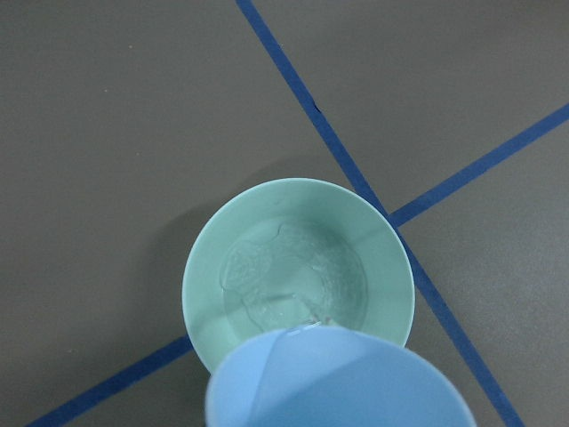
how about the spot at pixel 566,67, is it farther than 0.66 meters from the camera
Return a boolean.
False
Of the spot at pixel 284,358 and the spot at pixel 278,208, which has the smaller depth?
The spot at pixel 284,358
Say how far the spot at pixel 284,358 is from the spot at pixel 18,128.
0.227 meters
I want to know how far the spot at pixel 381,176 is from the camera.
0.276 meters
